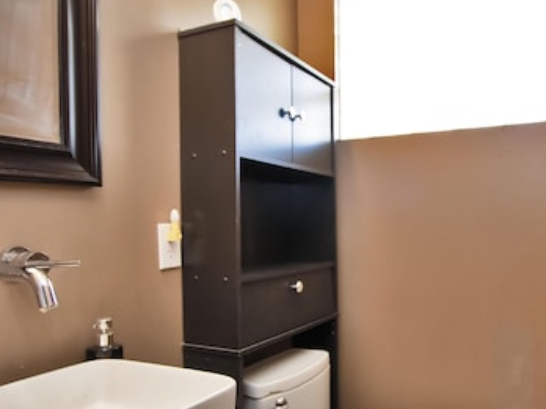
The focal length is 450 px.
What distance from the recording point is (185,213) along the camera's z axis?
4.16ft

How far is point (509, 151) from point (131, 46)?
1.16m

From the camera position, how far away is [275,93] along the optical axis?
1.38 meters

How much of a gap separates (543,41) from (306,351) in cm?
132

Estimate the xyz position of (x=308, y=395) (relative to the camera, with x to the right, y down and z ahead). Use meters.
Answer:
(0.11, 0.60, 1.36)

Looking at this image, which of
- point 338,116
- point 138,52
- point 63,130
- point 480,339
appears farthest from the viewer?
point 338,116

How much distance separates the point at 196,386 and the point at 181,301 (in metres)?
0.42

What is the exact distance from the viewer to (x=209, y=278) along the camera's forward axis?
1.22 metres

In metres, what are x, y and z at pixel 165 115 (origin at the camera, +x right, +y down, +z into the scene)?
(-0.27, -0.23, 1.27)

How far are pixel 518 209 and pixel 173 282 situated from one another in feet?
3.60

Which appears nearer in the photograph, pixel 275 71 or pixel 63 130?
pixel 63 130

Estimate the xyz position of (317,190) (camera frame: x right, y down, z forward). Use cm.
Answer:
(18, -5, 176)

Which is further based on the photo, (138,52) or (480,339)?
(480,339)

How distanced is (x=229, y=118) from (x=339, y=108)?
0.72 m

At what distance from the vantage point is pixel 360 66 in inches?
71.2

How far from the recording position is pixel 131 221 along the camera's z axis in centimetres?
116

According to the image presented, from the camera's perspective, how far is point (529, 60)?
4.80 ft

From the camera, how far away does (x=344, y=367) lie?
5.57 ft

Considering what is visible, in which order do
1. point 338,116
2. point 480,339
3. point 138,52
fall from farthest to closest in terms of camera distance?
point 338,116, point 480,339, point 138,52

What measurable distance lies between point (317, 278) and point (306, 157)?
1.38 feet

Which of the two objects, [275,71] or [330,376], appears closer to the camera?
[275,71]

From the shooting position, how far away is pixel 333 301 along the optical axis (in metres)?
1.67

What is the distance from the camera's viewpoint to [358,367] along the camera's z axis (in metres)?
1.67
